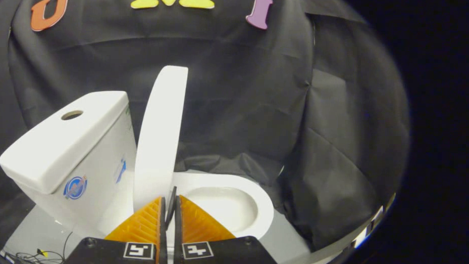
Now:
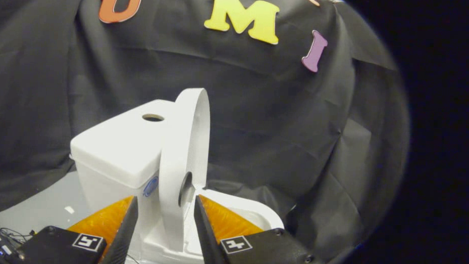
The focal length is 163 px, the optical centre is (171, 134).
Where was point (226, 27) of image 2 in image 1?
[155, 2]
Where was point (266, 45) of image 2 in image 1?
[202, 10]
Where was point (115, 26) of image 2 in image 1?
[47, 31]
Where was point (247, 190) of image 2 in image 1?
[227, 161]
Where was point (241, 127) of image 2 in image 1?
[198, 99]
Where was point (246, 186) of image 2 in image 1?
[224, 157]
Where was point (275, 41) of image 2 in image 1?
[211, 5]
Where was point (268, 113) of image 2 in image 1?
[222, 78]
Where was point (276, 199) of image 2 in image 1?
[260, 163]
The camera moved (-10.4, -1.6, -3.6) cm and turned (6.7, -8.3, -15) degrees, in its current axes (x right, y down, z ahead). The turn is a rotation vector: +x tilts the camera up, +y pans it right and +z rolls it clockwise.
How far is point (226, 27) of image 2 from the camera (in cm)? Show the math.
Match in image 1: (155, 2)
Lens distortion: too large to triangulate
Estimated depth ≈ 63.4 cm
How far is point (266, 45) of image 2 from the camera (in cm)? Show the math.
Match in image 1: (202, 10)
Lens distortion: too large to triangulate
Estimated depth ≈ 62.4 cm
